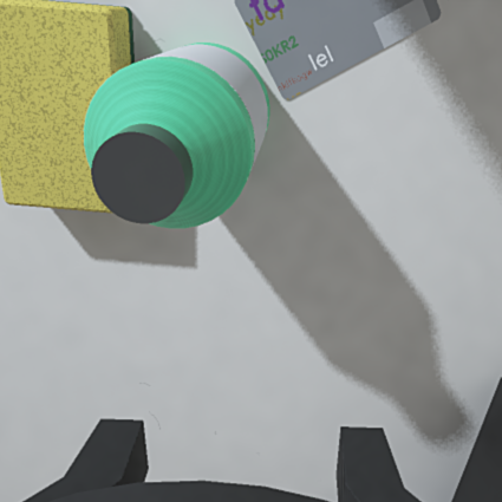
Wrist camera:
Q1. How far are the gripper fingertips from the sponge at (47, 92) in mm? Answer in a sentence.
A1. Right now, the sponge at (47, 92) is 212mm from the gripper tips.

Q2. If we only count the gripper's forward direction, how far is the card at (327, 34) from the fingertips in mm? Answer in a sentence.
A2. The along-axis distance from the fingertips to the card at (327, 34) works out to 206mm.

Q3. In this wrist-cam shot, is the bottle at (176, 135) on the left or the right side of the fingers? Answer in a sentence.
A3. Relative to the gripper, the bottle at (176, 135) is on the left.

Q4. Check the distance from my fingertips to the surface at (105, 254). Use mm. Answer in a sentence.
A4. Distance from the claw tips to the surface at (105, 254) is estimated at 237mm.

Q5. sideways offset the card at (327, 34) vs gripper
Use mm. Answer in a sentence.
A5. The horizontal offset in the image from the tool tip to the card at (327, 34) is 27mm right.

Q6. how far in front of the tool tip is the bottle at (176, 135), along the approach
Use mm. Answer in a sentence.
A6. Along where the gripper points, the separation between its tips and the bottle at (176, 135) is 94mm.

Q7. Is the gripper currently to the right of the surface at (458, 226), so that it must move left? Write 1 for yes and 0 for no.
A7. 0

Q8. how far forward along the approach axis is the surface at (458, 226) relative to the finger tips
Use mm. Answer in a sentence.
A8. Along the gripper's pointing direction, the surface at (458, 226) lies ahead of the fingertips by 203mm.

